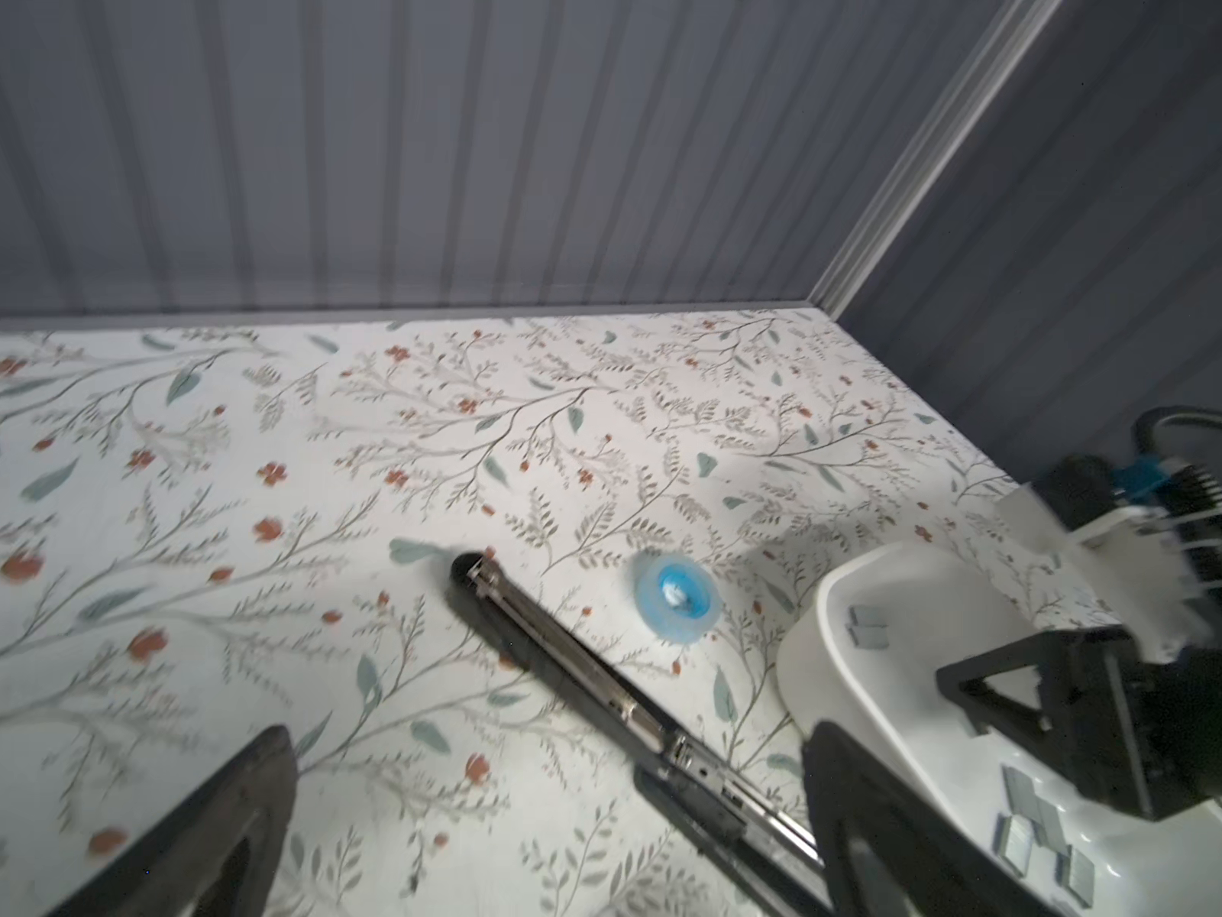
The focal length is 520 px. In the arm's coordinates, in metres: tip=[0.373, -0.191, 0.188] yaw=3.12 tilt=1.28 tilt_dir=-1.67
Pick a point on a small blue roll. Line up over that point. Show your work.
Small blue roll: at (677, 597)
Spot straight below the gripper: (442, 913)
Error right in the image ≈ 0.134 m
Error up in the image ≈ 0.154 m
Image right, in the arm's axes = (cos(yaw), sin(yaw)) = (cos(3.12), sin(3.12)) = (-1.000, 0.022)
Image up, in the arm's axes = (-sin(yaw), cos(yaw)) = (-0.022, -1.000)
Move = error right × image right + error up × image up = 0.134 × (-1.000, 0.022) + 0.154 × (-0.022, -1.000) = (-0.137, -0.151) m
New position = tip + move = (0.373, -0.191) + (-0.137, -0.151) = (0.236, -0.342) m
Length of the move = √((-0.137)² + (-0.151)²) = 0.204 m
Lined up already (within 0.02 m)? 0.204 ≥ 0.02, so no
